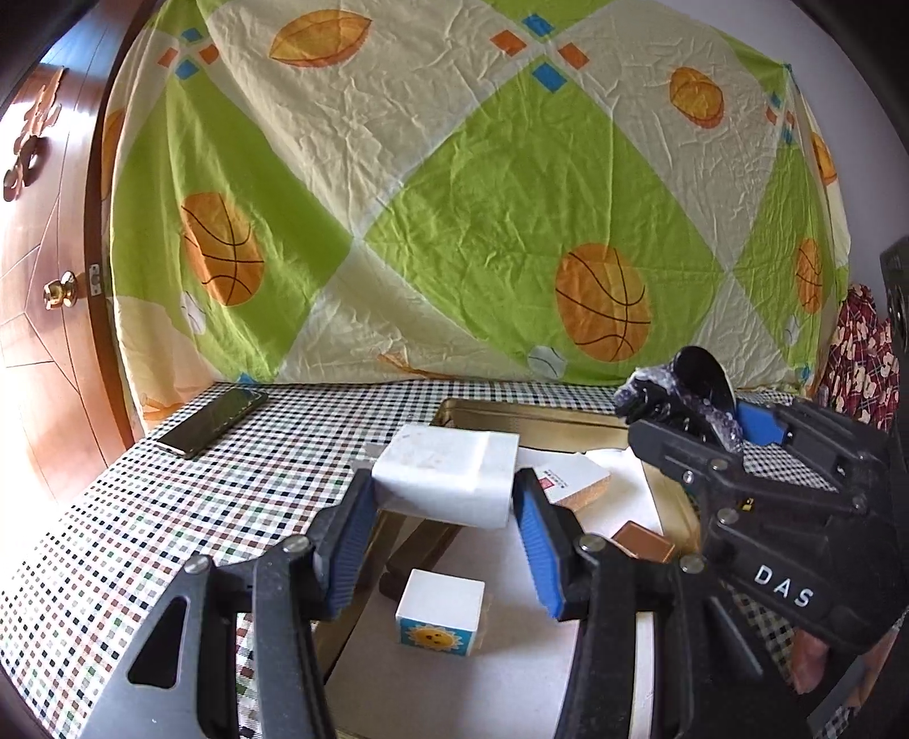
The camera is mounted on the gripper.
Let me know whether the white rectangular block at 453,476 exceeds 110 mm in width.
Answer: nope
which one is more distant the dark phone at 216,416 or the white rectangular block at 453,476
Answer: dark phone
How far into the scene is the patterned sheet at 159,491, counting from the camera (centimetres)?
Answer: 23.6
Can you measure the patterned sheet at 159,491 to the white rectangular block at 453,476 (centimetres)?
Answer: 30.8
